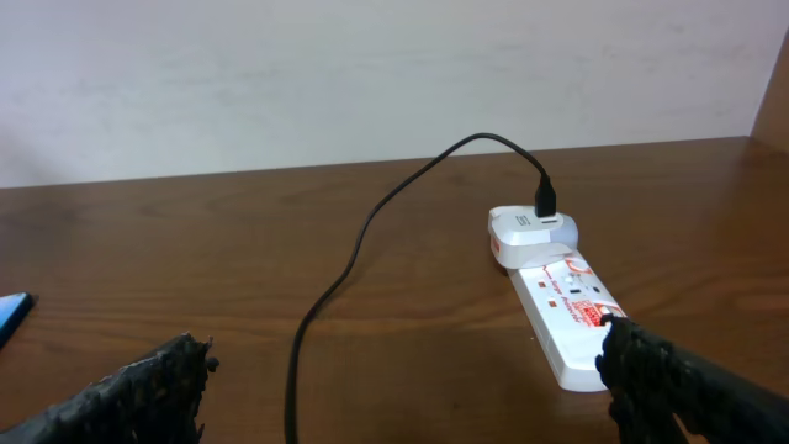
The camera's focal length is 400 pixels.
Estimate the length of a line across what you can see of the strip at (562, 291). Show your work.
Real span ~ 6.5 cm
Opposite edges: (525, 310), (596, 275)
Apparent span = sqrt((596 - 525)**2 + (310 - 275)**2) = 79 px
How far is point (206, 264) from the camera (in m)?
0.42
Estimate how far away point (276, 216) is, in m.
0.50
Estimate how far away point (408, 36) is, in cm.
53.5
